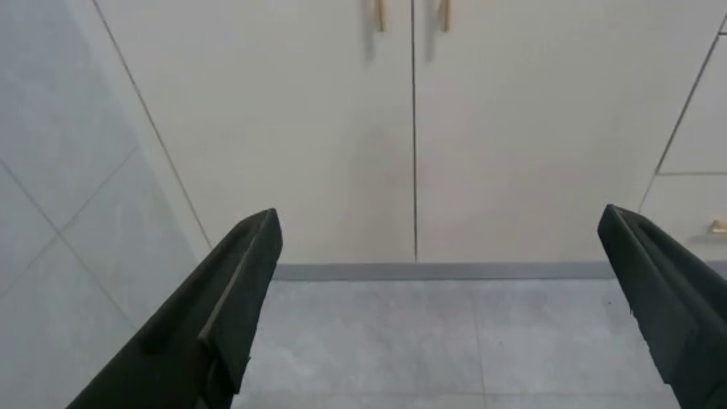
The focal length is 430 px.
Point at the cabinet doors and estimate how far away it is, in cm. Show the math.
Pixel: (519, 131)
Opposite edges: (417, 131), (670, 131)
Span in the image = 670 − 417 = 253 px
Real span ≈ 39.7 cm
Distance from the camera = focal length × real span ÷ span in the image = 430 × 39.7 ÷ 253 = 67.5 cm
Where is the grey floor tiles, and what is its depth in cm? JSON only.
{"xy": [439, 354], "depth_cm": 85.0}
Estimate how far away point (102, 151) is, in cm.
61.8
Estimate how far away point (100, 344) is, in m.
0.613
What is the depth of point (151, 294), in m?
0.725
